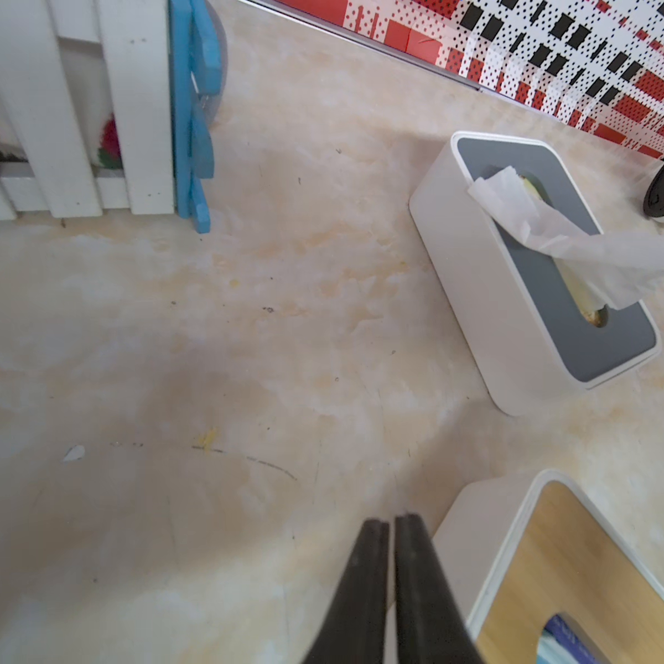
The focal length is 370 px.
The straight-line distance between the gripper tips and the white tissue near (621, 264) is 183 millimeters.
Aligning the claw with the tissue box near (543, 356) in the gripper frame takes 90 millimeters to the right and 23 millimeters down.
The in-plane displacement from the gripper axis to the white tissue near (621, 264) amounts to 125 millimeters to the right and 26 millimeters up.
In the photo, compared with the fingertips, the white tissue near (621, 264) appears higher.
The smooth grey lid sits 190 millimeters from the gripper's fingertips.
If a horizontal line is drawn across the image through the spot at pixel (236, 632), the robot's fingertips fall above it.
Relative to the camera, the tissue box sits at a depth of 216 millimeters.
